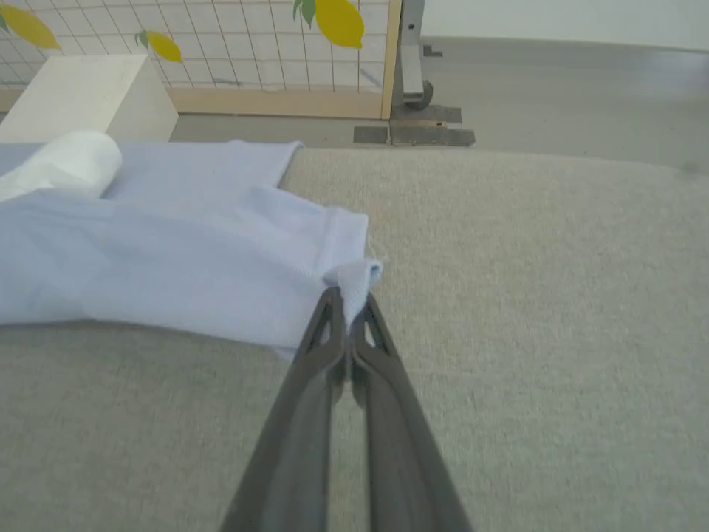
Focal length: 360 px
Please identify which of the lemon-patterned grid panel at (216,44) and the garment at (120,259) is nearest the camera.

The garment is nearer the lens.

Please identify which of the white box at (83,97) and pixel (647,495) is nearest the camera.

Pixel (647,495) is nearer the lens.

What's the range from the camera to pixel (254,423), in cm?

Roughly 17.1 cm.

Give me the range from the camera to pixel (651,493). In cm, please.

It's roughly 16.8 cm from the lens.

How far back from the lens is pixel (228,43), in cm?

65.8 cm from the camera.

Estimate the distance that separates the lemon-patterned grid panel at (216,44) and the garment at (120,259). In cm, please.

About 65.6 cm apart.

